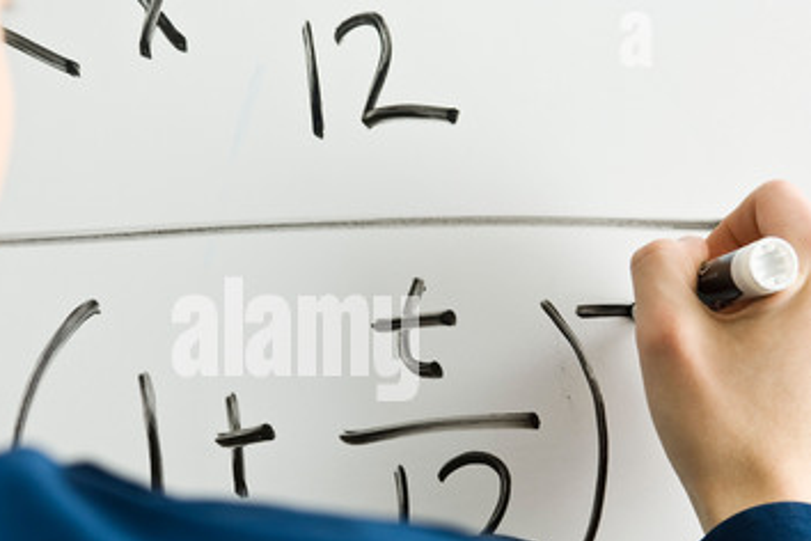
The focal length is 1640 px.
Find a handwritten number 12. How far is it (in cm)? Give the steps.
Location: (376, 81)
Edges: (305, 40), (454, 122)
Span in pixels = √((454 − 305)² + (122 − 40)²) = 170 px
Actual span ≈ 7.3 cm
Distance from the camera = focal length × actual span ÷ span in pixels = 1640 × 7.3 ÷ 170 = 70.4 cm
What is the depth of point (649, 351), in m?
0.682
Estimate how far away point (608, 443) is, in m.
0.705
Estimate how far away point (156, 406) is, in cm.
69.9
